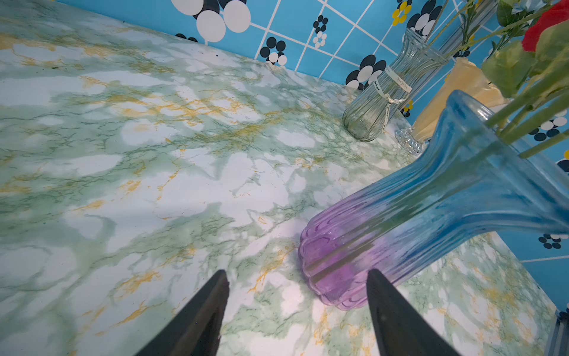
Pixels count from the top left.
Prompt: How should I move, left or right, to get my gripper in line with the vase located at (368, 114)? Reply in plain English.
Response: Should be right.

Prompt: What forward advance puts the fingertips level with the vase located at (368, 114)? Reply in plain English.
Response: I'd say 0.397 metres.

